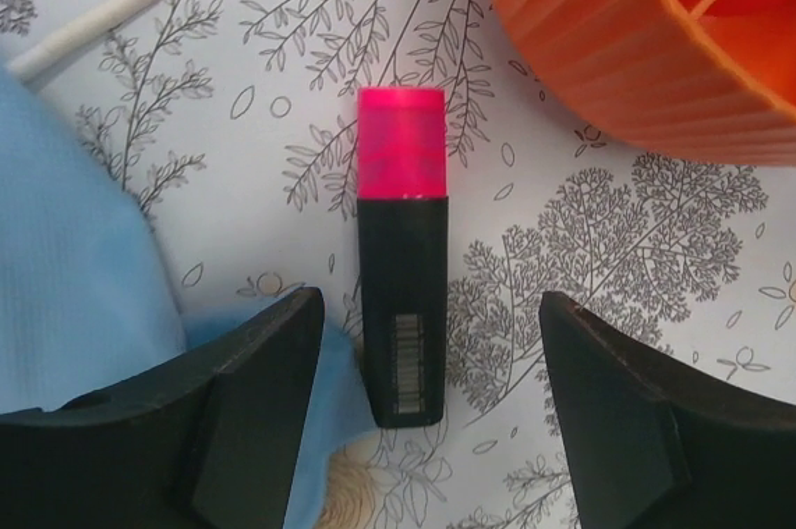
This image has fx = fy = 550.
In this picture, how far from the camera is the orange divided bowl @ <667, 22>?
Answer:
3 inches
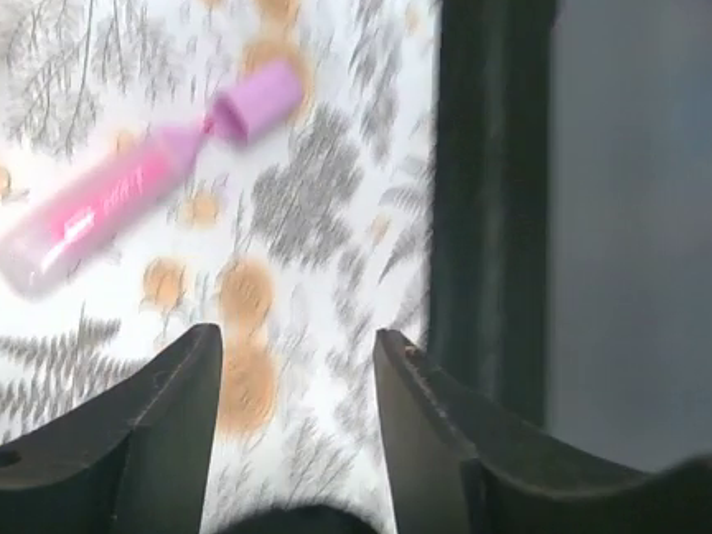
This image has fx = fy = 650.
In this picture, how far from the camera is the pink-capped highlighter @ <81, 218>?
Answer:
10 inches
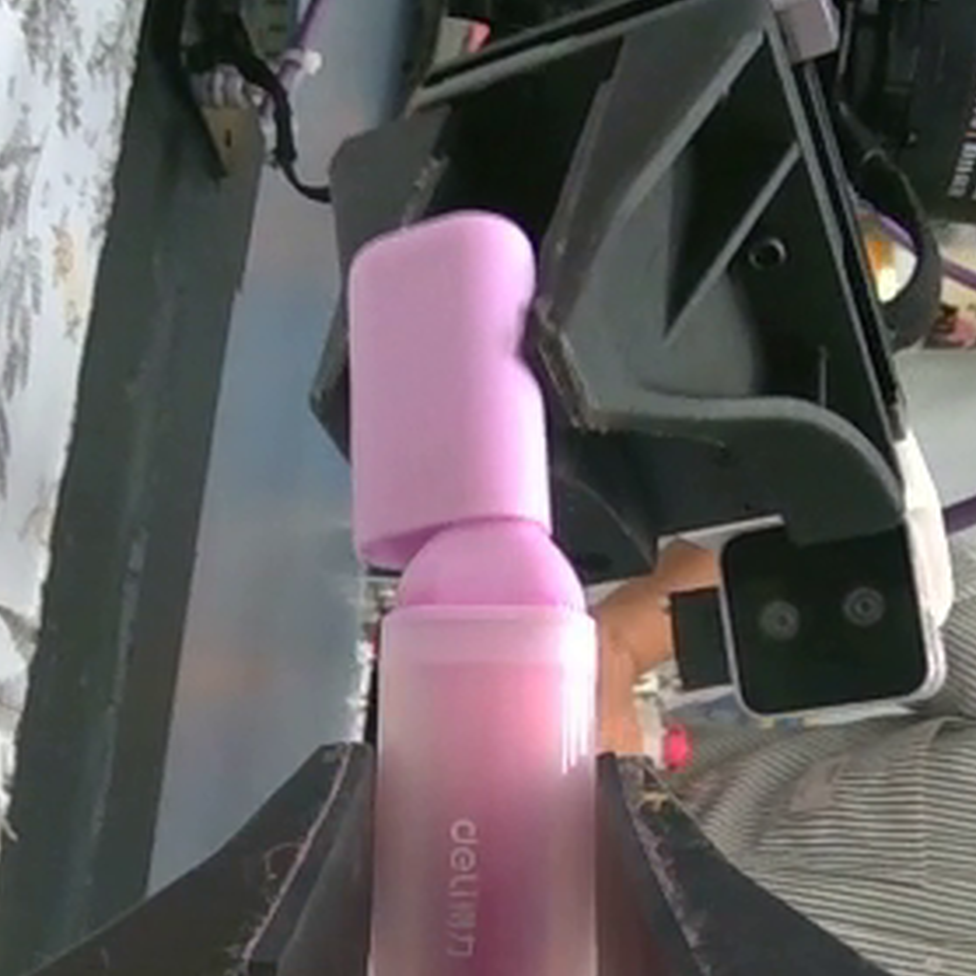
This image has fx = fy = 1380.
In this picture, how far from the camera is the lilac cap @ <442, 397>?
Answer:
6 inches
